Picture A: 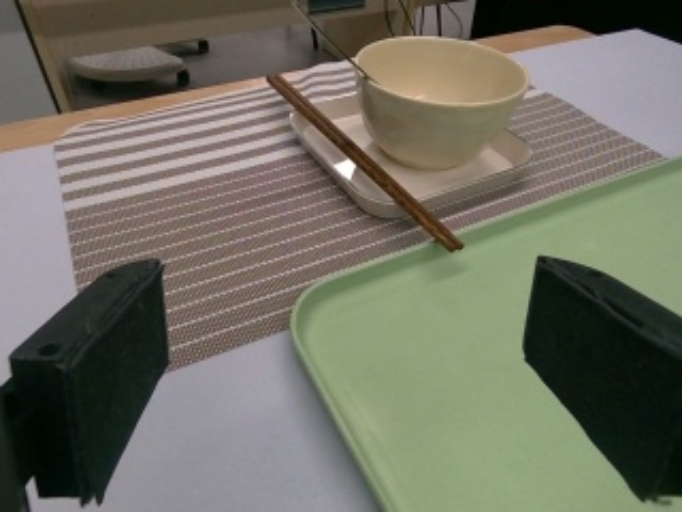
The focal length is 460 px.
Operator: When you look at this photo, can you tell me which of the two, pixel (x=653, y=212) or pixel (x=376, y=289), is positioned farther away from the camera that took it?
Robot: Pixel (x=653, y=212)
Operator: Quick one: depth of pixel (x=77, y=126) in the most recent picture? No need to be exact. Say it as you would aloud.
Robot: Forty centimetres
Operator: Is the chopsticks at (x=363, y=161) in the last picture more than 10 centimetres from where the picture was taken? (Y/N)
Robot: Y
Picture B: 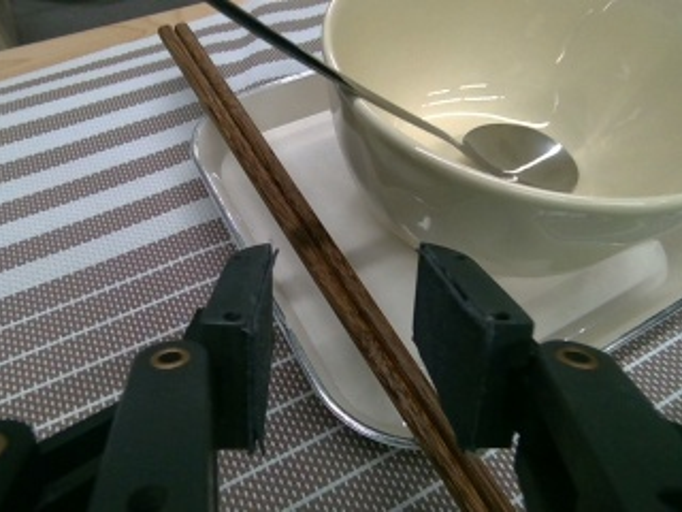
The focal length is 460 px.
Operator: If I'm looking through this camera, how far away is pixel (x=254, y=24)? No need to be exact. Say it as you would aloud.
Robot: Nine centimetres
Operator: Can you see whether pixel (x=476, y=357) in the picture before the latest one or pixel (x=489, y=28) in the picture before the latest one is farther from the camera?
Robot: Pixel (x=489, y=28) in the picture before the latest one
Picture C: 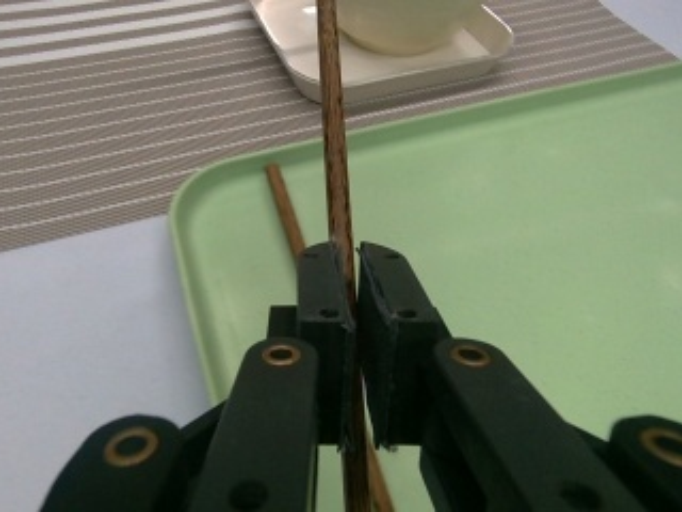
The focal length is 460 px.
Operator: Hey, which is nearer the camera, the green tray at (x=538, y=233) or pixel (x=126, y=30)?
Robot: The green tray at (x=538, y=233)
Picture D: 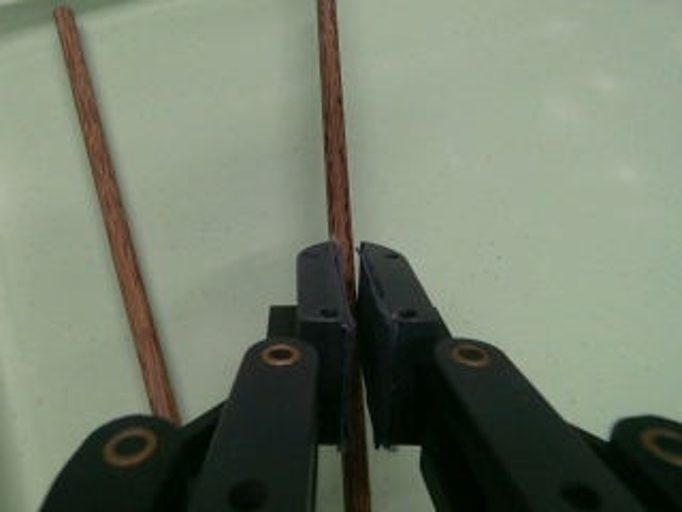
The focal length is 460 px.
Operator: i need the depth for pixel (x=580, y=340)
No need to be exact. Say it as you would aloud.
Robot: Thirteen centimetres
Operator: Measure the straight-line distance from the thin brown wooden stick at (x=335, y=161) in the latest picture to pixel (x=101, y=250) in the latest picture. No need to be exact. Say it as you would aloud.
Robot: Seven centimetres
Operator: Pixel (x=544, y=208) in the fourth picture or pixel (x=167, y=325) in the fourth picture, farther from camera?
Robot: Pixel (x=544, y=208) in the fourth picture
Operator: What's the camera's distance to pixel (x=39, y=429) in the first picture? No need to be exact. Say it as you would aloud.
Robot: Six centimetres
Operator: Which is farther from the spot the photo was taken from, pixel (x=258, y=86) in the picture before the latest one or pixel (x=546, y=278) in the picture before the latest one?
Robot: Pixel (x=258, y=86) in the picture before the latest one
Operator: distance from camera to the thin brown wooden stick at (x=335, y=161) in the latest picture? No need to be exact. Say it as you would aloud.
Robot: Thirteen centimetres
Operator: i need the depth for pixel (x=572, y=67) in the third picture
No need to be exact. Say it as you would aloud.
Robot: Thirty-two centimetres
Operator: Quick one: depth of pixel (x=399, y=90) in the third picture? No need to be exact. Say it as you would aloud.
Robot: Twenty-eight centimetres
